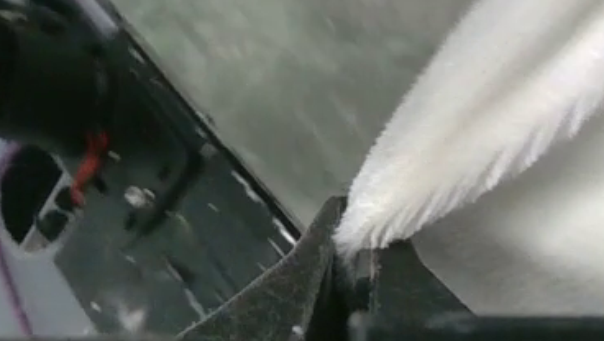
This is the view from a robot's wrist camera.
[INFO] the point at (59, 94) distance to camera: 39.0 centimeters
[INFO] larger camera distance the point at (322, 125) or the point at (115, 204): the point at (115, 204)
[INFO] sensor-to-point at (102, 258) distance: 41.9 centimeters
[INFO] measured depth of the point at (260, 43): 38.0 centimeters
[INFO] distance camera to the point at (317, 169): 34.8 centimeters
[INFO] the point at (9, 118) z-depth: 37.3 centimeters
